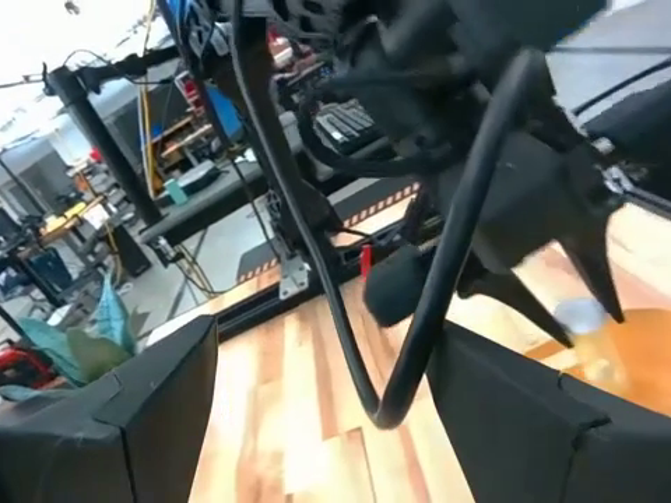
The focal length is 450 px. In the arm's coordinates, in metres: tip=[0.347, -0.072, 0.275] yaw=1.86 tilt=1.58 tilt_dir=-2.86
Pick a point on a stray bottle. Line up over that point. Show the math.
Stray bottle: pixel (579, 313)
Where the gripper would land: below the picture
Error right in the picture ≈ 0.114 m
Error up in the picture ≈ 0.138 m
Picture right, in the arm's axes = (cos(yaw), sin(yaw)) = (cos(1.86), sin(1.86)) = (-0.285, 0.958)
Picture up, in the arm's axes = (-sin(yaw), cos(yaw)) = (-0.958, -0.285)
Move = error right · picture right + error up · picture up = 0.114 · (-0.285, 0.958) + 0.138 · (-0.958, -0.285) = (-0.165, 0.070) m
New position = tip + move = (0.347, -0.072) + (-0.165, 0.070) = (0.182, -0.002) m
Length of the move = √((-0.165)² + 0.070²) = 0.179 m
Lined up before the move (within 0.02 m)? 0.179 ≥ 0.02, so no
